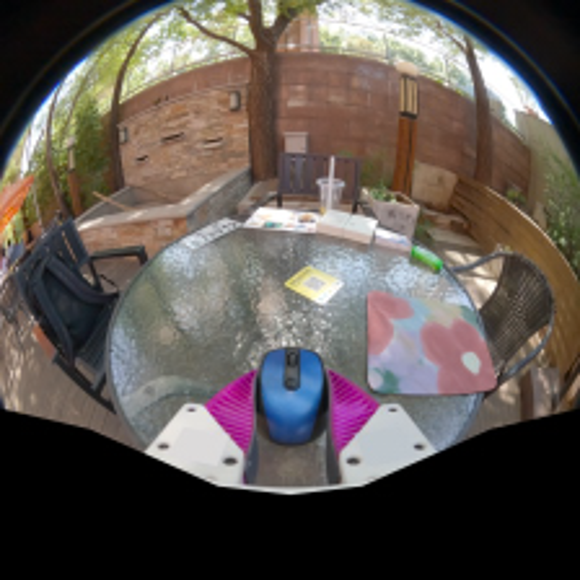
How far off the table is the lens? 27.3 cm.
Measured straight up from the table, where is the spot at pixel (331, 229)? 1.6 cm.
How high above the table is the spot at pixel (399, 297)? 0.0 cm.
